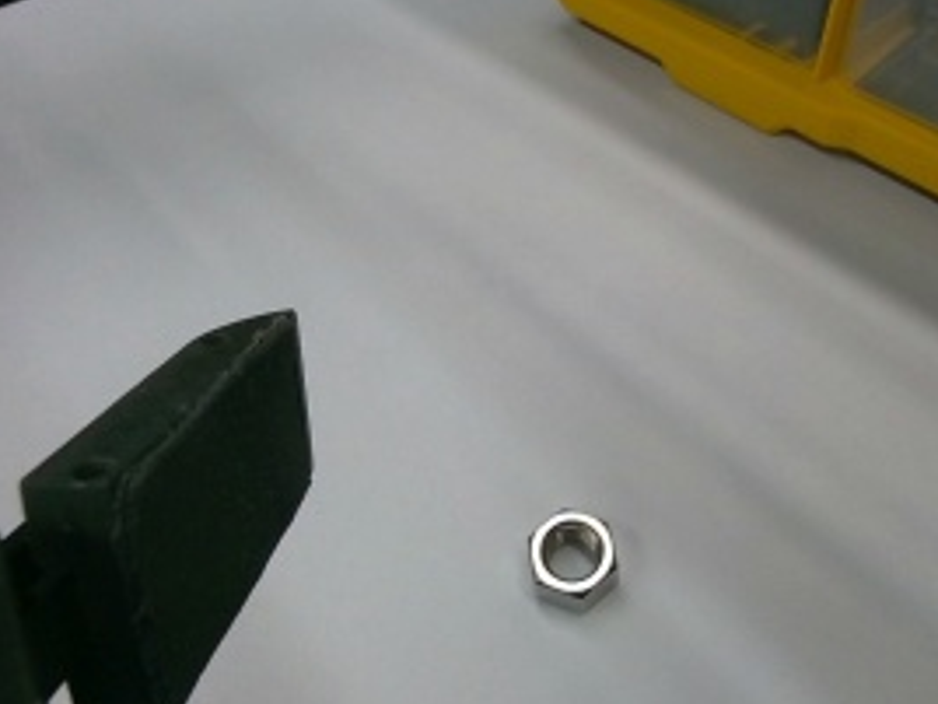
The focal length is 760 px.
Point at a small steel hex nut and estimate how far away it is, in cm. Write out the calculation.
Pixel: (572, 530)
Endpoints: (574, 513), (574, 607)
Apparent size = 607 − 513 = 94 px
Actual size ≈ 2.2 cm
Depth = focal length × actual size ÷ apparent size = 760 × 2.2 ÷ 94 = 17.8 cm
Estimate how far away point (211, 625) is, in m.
0.073
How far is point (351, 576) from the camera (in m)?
0.191
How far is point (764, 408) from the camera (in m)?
0.217
